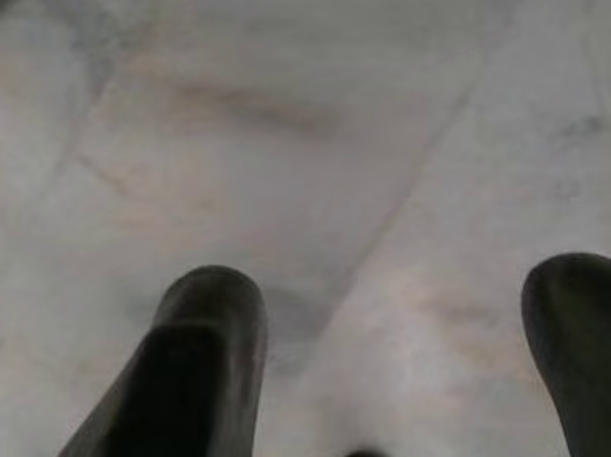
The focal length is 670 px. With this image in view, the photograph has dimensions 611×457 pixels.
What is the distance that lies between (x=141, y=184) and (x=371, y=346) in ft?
0.903

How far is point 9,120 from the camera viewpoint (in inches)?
27.24

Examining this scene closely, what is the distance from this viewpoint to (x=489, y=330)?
614 mm

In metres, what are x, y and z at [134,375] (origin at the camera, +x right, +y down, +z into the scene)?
(-0.018, 0.015, 0.068)

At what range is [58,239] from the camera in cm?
66.0

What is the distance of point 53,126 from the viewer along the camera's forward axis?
0.685 m

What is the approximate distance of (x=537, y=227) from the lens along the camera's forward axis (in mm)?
630

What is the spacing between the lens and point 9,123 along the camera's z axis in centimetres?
69.1

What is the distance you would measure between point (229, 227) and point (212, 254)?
0.030m

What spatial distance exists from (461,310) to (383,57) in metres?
0.260

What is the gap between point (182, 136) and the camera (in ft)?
2.203

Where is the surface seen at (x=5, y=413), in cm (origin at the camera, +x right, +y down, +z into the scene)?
(-28.8, 17.8, 63.1)

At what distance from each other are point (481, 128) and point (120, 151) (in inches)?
14.00

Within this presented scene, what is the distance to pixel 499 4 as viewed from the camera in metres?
0.675
